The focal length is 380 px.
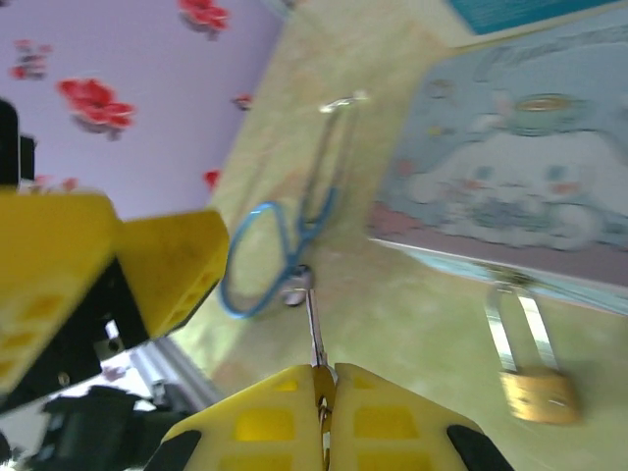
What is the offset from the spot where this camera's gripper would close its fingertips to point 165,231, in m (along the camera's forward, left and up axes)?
(0.072, 0.067, 0.039)

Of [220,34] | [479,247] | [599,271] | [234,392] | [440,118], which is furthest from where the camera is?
[220,34]

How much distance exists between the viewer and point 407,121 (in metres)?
0.255

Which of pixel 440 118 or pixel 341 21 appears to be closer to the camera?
pixel 440 118

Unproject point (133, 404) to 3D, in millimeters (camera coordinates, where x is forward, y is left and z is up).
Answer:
(409, 198, -182)

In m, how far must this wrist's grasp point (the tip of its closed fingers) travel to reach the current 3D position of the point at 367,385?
0.017

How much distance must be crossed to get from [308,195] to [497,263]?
0.300m

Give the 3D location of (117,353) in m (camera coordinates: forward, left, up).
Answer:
(0.178, 0.093, -0.055)

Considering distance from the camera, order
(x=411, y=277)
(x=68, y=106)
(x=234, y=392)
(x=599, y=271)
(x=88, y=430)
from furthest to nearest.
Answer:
(x=68, y=106), (x=234, y=392), (x=88, y=430), (x=411, y=277), (x=599, y=271)

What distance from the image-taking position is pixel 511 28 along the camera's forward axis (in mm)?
294

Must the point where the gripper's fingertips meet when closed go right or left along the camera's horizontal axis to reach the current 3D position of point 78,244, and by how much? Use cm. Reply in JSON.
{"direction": "left", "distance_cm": 6.1}

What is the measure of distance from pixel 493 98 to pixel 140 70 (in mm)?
667

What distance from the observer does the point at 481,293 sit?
25.3cm

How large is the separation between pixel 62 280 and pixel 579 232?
180 millimetres

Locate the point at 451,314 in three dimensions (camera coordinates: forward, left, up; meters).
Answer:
(0.263, -0.093, -0.054)

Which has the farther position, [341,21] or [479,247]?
[341,21]

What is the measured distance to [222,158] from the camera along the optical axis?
30.87 inches

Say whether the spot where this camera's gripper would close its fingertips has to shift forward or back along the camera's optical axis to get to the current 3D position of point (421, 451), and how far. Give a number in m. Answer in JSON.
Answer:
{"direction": "back", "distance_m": 0.035}

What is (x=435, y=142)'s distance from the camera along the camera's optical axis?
0.754ft

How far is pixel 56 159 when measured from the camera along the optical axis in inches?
24.47

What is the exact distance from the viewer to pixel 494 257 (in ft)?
0.579

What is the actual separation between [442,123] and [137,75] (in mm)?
640

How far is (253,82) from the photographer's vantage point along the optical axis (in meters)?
0.809

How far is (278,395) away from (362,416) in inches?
0.66

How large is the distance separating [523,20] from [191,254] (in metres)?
0.292

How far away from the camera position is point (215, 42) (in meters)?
0.754

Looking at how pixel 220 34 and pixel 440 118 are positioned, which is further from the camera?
pixel 220 34
